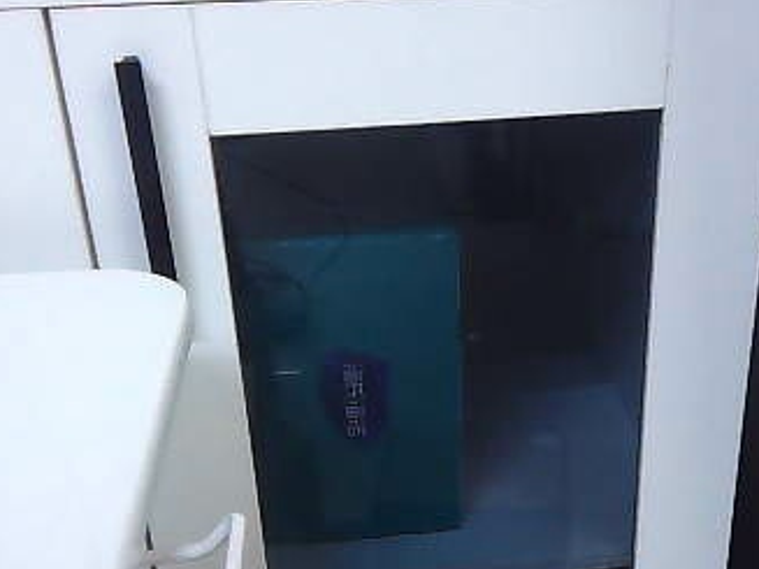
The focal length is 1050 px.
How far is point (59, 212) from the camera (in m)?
0.578
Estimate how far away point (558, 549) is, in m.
0.757
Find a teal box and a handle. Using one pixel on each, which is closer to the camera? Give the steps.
Teal box: pixel (351, 326), depth ≈ 65.2 cm
Handle: pixel (131, 73), depth ≈ 54.0 cm
Compare the depths: 54.0 < 65.2
Closer to the camera: handle
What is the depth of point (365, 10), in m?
0.561
